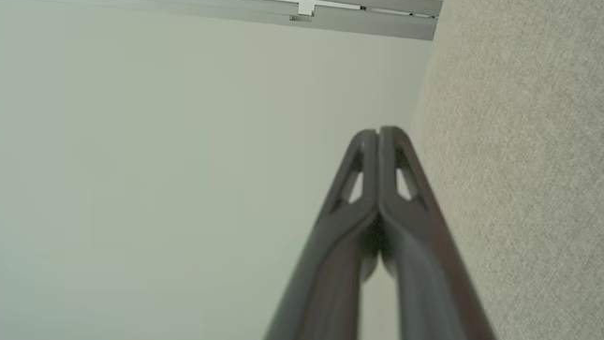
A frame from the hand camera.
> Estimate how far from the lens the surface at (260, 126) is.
33.8in
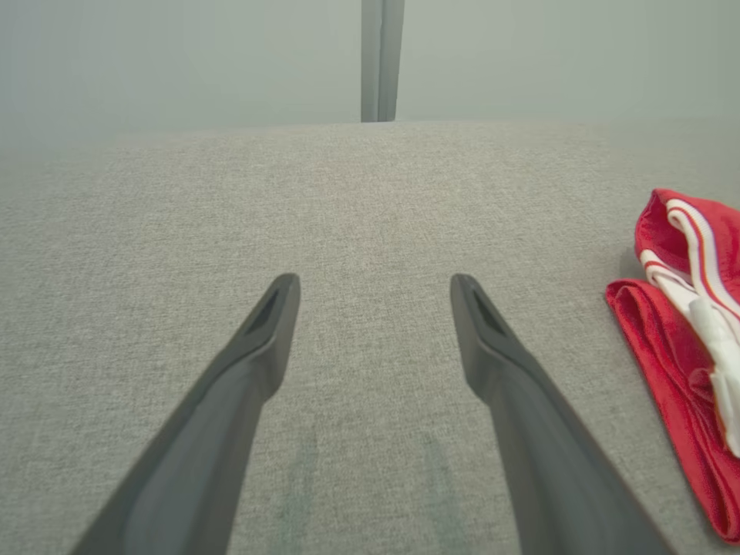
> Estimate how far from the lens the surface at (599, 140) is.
14.1in
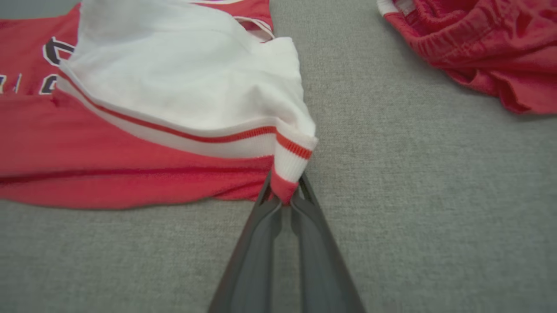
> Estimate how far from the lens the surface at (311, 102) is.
5.3in
